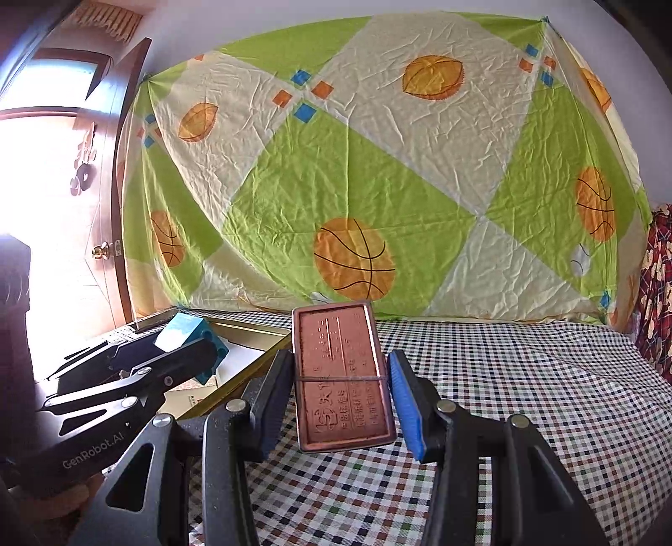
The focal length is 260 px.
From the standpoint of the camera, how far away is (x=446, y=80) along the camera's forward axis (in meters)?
0.35

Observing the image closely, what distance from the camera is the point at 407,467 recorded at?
0.17 meters

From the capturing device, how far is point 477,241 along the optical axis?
0.41m

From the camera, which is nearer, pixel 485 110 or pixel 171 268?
pixel 485 110

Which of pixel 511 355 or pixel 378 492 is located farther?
pixel 511 355

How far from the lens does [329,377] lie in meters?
0.11

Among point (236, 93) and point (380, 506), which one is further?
point (236, 93)

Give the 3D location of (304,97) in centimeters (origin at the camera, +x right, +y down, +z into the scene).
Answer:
(-7.1, -39.3, 41.9)

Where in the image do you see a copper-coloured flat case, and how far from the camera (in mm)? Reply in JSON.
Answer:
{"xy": [340, 378], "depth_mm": 109}

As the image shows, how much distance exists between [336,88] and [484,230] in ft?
1.30

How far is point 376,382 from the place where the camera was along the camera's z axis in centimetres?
10.7

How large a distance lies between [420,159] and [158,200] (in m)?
0.66

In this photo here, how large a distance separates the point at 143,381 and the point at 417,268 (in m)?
0.44

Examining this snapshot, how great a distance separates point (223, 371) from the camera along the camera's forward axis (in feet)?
1.07

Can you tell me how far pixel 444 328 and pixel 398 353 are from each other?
38.9 centimetres

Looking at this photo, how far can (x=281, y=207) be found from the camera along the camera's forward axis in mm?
483

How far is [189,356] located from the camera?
0.12 m

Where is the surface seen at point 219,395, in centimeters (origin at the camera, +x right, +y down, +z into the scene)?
(-11.3, 10.0, 21.1)
